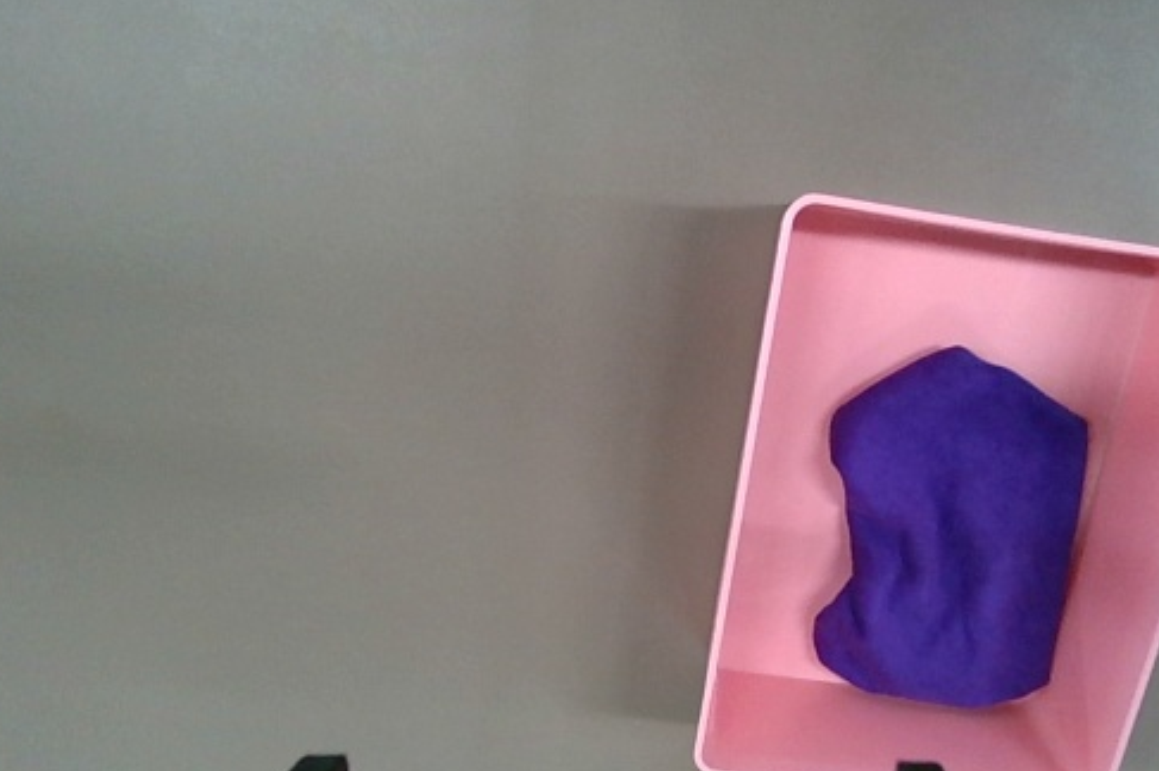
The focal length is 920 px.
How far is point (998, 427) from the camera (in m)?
0.55
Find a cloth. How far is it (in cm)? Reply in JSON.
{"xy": [955, 527], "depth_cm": 56.1}
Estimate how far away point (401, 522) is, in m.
0.58
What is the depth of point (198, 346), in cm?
54.1
